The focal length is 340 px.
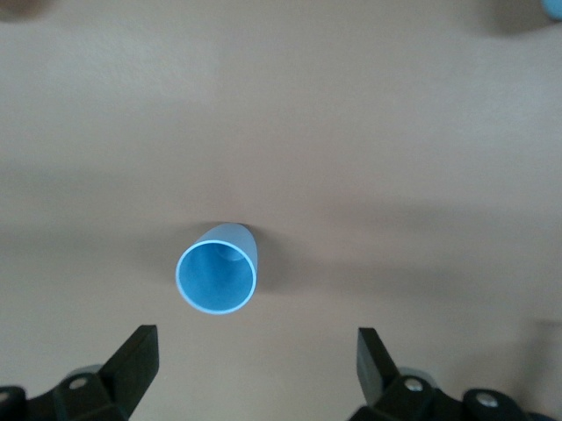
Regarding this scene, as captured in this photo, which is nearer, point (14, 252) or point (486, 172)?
point (486, 172)

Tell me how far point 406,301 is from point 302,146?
244 millimetres

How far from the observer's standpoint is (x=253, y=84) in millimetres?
385

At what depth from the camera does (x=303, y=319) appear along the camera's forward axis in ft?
1.50

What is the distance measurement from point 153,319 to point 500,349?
480mm

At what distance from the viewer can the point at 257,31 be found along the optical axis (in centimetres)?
37.1

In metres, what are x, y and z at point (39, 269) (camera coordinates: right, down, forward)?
(-0.325, 0.077, 0.449)

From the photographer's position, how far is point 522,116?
0.39 m

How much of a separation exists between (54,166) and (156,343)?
0.36m

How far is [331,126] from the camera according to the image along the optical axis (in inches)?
15.52

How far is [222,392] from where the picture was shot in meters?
0.49

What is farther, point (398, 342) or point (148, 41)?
point (398, 342)

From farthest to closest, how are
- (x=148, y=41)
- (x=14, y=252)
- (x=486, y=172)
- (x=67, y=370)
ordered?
(x=67, y=370) → (x=14, y=252) → (x=486, y=172) → (x=148, y=41)

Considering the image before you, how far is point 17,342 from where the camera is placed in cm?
47.8

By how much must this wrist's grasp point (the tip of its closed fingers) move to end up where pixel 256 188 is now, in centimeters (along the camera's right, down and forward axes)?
(-2.1, -8.9, 25.1)

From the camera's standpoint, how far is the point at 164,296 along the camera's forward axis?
455 millimetres

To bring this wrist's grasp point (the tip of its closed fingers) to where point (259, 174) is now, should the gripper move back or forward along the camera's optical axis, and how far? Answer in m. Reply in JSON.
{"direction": "forward", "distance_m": 0.246}

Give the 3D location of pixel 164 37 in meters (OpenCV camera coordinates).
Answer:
(-0.132, -0.194, 0.375)

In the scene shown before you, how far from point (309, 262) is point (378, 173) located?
14.1 centimetres

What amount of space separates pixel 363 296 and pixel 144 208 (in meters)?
0.30

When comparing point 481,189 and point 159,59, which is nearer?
point 159,59

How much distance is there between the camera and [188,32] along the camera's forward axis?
373 mm

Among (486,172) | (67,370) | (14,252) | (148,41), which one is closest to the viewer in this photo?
(148,41)

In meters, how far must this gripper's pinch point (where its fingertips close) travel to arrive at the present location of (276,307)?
0.30

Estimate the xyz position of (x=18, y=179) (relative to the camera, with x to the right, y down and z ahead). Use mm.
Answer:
(-329, -41, 419)

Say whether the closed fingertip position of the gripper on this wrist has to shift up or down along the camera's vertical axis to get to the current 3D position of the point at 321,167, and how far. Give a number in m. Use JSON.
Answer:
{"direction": "up", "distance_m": 0.113}

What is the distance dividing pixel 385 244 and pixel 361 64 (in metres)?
0.22
